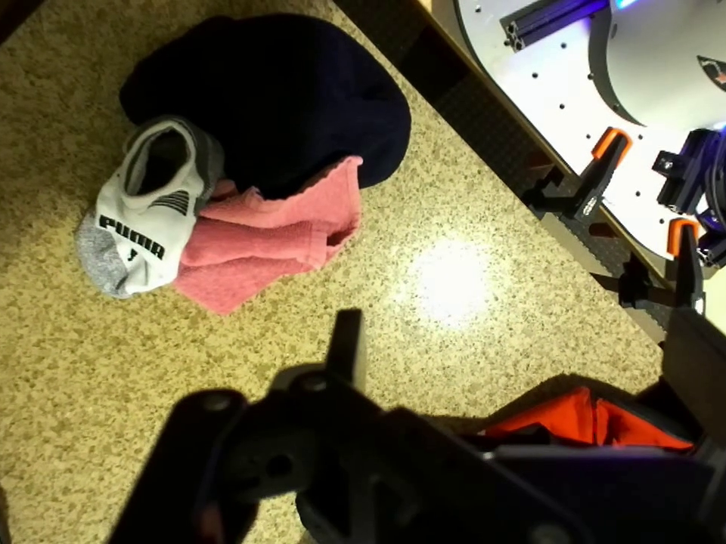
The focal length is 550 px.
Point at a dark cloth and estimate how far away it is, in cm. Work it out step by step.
Location: (277, 84)
Opposite edges: (178, 38), (391, 174)
Apparent size = sqrt((391 - 178)**2 + (174 - 38)**2) = 253 px
Physical size ~ 19.3 cm
Distance from the camera = focal length * physical size / apparent size = 550 * 19.3 / 253 = 42.0 cm
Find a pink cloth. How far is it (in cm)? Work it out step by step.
Location: (261, 240)
Opposite edges: (179, 270), (357, 181)
Apparent size = sqrt((357 - 179)**2 + (270 - 181)**2) = 199 px
Physical size ~ 16.7 cm
Distance from the camera = focal length * physical size / apparent size = 550 * 16.7 / 199 = 46.2 cm
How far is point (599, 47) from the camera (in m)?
0.52
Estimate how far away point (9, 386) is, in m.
0.48
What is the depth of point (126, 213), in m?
0.39
